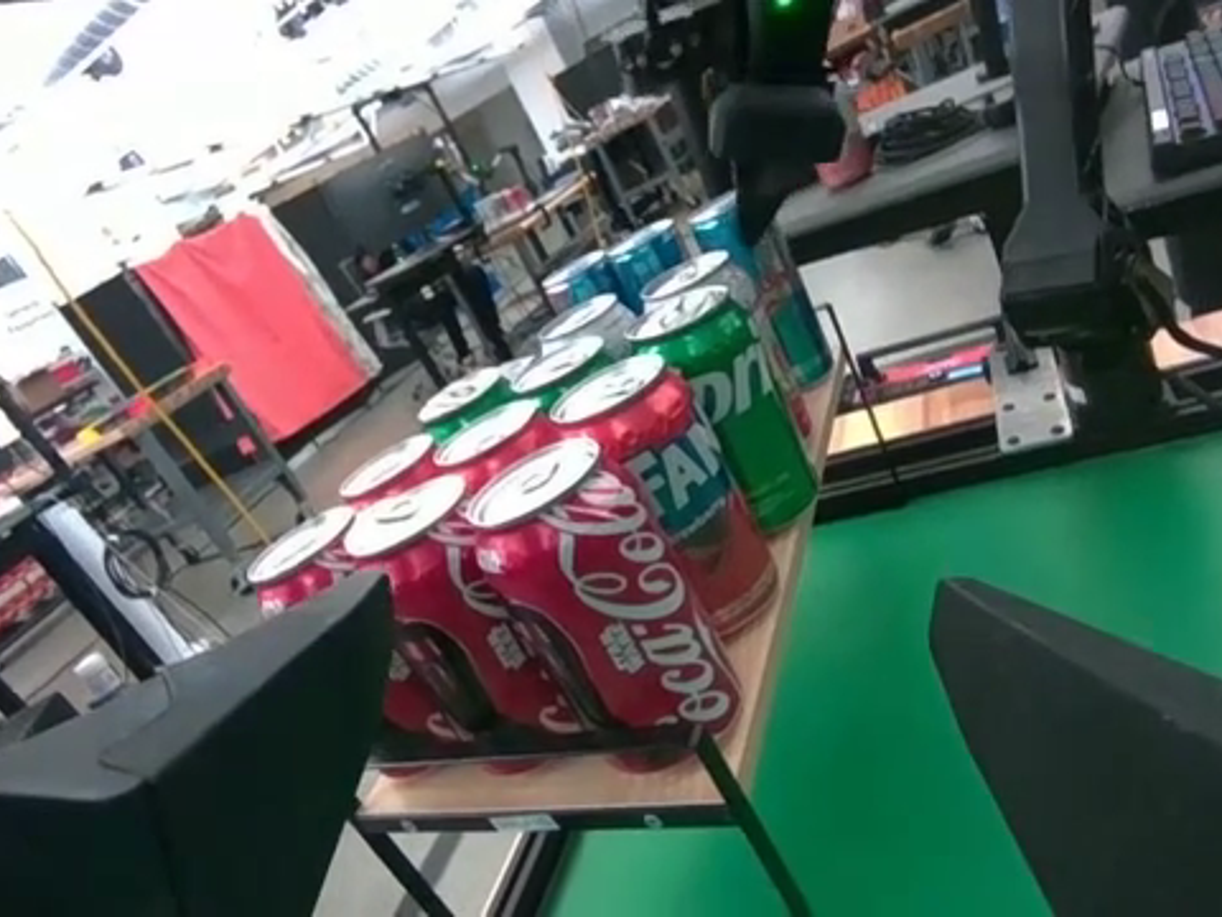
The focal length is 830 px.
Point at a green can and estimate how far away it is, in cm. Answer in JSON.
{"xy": [698, 329], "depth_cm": 38.0}
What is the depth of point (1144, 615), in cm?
45.8
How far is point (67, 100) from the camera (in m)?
4.797
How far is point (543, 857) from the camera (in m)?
0.517
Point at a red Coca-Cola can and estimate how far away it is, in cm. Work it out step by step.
Location: (574, 548)
Edge pixels: (521, 464), (677, 721)
Span in the image = √((677 − 521)² + (721 − 464)²) = 301 px
Real span ≈ 10.9 cm
Distance = focal length × real span ÷ span in the image = 830 × 10.9 ÷ 301 = 30.1 cm
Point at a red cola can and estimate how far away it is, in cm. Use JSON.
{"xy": [411, 538], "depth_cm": 31.0}
